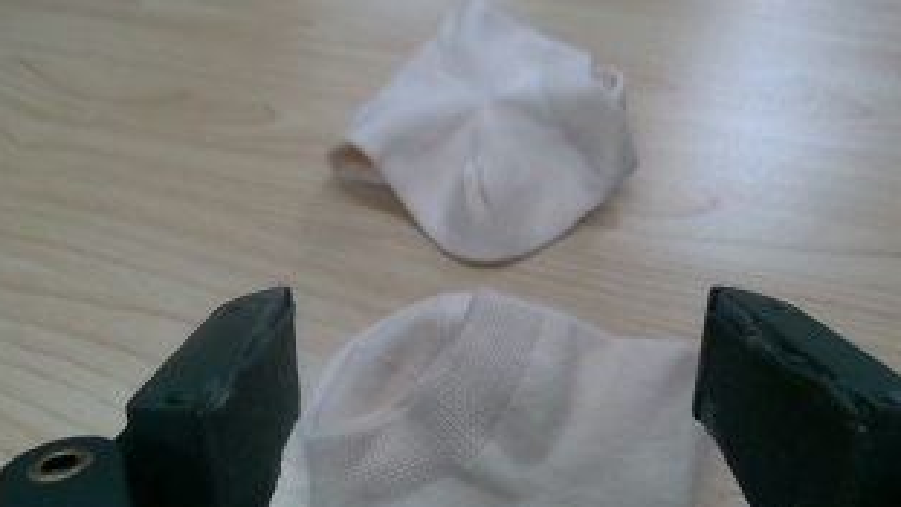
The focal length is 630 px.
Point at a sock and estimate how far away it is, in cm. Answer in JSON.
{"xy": [488, 131], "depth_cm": 20.1}
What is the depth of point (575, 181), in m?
0.201
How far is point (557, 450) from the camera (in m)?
0.152
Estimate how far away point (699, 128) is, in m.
0.226
